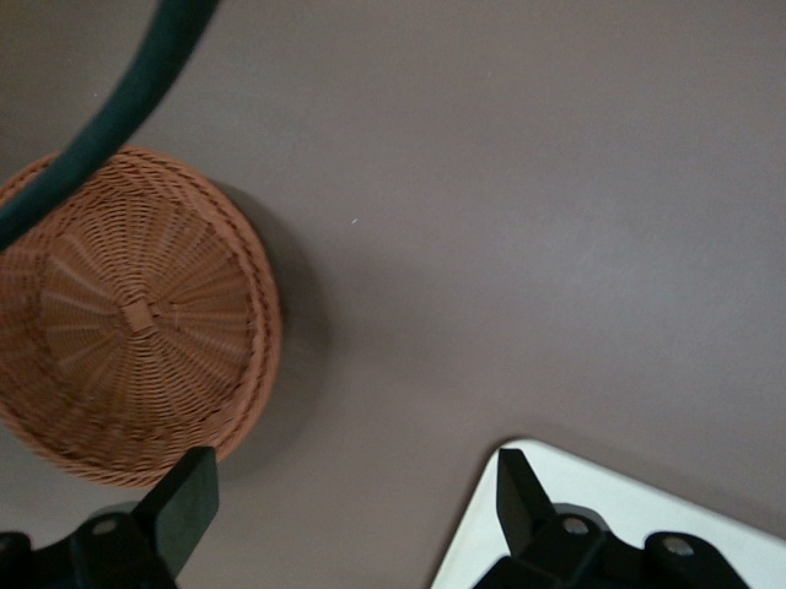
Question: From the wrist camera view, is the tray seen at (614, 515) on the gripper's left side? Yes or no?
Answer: no

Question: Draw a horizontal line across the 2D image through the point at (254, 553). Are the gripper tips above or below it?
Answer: above

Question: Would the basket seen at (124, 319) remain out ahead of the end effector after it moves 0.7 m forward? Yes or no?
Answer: no

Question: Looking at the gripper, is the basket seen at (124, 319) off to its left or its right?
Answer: left

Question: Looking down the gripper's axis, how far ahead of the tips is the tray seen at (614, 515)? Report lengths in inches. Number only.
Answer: 9.0

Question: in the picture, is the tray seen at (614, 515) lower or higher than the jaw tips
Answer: lower

